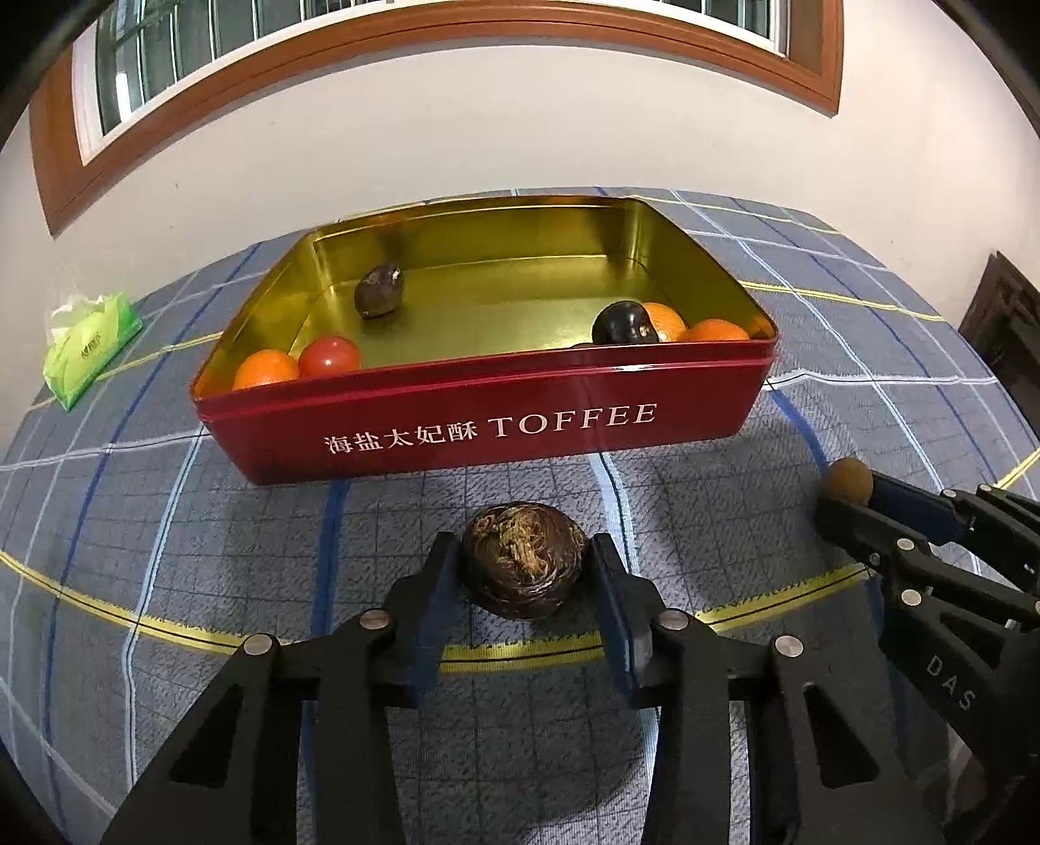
Set the gripper width for the wrinkled dark fruit at (x=521, y=550): how wide is it? Reply in plain English. Answer: 3.4 cm or so.
Where along the depth axis is the red tomato at (x=326, y=356), counting from the camera? Reply in plain English. Answer: Close to 16.1 cm.
